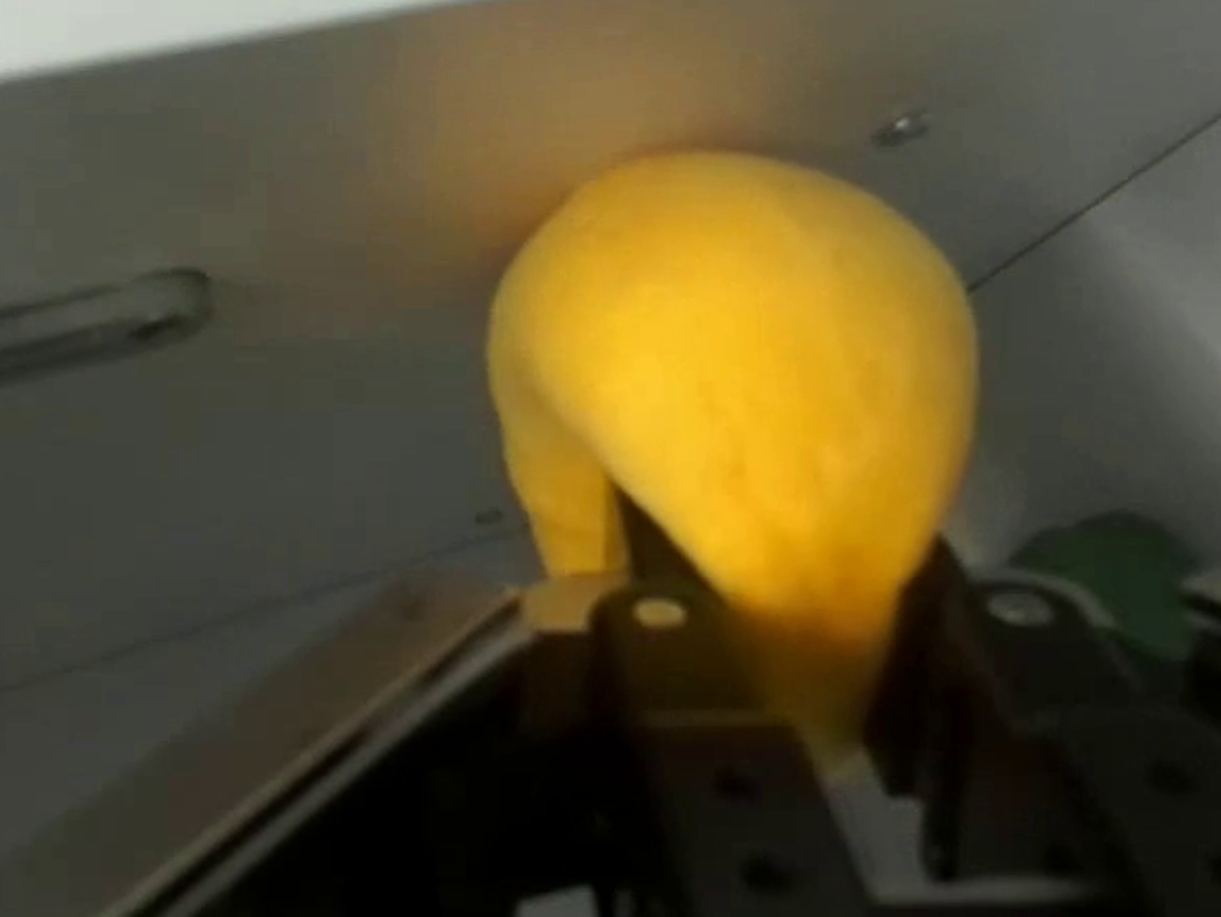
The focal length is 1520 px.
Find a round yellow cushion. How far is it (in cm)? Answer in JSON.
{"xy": [746, 336], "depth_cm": 14.2}
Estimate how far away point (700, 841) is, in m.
0.094
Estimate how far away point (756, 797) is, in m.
0.097
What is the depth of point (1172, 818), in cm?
9.5
